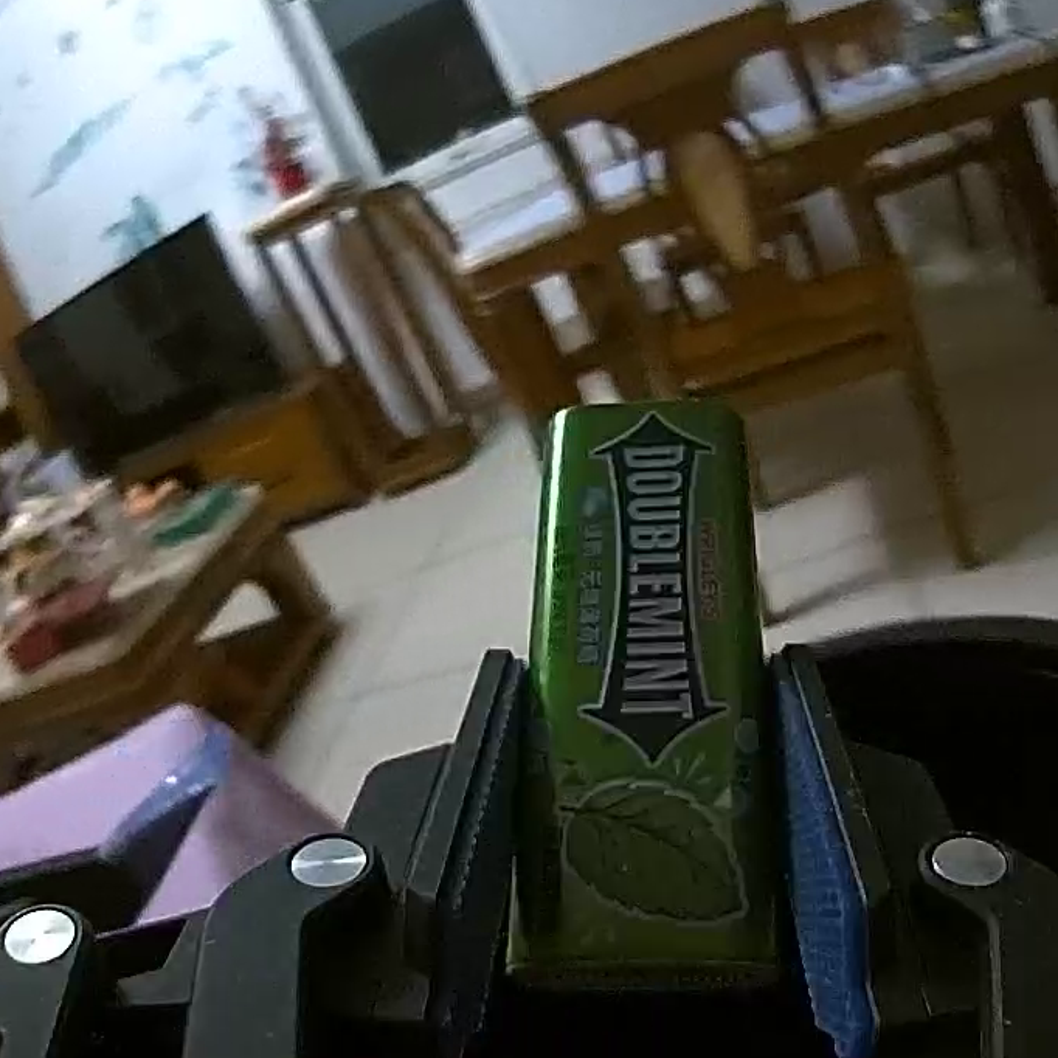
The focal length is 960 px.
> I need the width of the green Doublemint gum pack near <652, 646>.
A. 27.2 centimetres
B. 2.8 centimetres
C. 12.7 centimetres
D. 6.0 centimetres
B. 2.8 centimetres
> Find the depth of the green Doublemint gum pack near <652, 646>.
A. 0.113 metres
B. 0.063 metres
A. 0.113 metres
